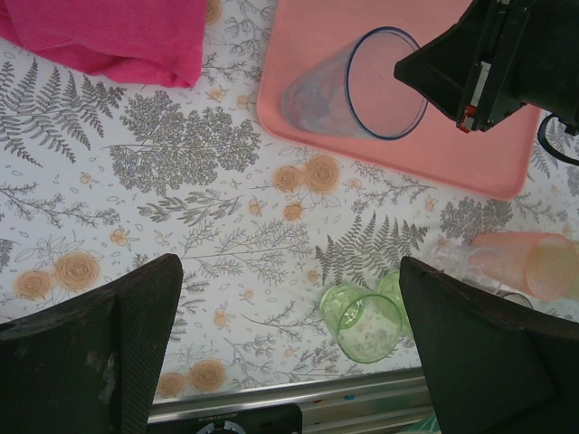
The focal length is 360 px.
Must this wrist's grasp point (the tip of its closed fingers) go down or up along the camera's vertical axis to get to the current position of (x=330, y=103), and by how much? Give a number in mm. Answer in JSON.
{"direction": "up", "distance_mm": 109}

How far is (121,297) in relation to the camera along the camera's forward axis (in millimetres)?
97

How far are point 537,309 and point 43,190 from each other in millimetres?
661

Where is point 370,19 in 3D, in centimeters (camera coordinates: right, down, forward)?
(10.0, -23.5, 41.6)

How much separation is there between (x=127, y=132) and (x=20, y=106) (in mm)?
97

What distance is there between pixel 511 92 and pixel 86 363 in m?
0.258

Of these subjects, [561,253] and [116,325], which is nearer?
[116,325]

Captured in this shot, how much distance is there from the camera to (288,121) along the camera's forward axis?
1.308 feet

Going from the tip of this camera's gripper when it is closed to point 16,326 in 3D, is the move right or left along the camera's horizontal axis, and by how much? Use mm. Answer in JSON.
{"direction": "left", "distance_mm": 57}

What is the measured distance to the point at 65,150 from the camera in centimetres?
34.8

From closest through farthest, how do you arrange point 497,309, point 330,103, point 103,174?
1. point 497,309
2. point 330,103
3. point 103,174

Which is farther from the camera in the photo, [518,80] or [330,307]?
[330,307]

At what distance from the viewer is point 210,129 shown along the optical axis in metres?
0.382

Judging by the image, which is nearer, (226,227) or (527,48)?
(527,48)

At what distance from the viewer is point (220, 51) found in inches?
14.89

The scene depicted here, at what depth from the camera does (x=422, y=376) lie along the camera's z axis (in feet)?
1.572

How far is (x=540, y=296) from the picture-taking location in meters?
0.391

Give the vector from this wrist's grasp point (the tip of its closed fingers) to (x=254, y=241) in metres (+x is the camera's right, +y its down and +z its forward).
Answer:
(-0.037, 0.009, 0.255)

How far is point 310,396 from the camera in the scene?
438 mm

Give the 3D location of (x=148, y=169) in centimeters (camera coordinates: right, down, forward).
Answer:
(-14.3, -5.0, 36.9)

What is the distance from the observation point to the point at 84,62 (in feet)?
1.102

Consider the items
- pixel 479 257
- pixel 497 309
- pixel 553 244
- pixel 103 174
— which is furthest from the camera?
pixel 479 257

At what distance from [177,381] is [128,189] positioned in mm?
218

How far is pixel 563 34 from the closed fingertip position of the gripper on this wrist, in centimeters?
19.0

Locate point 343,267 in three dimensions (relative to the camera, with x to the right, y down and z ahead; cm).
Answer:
(7.0, 6.1, 43.5)

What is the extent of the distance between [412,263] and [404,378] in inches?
16.09

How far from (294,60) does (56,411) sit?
0.394 m
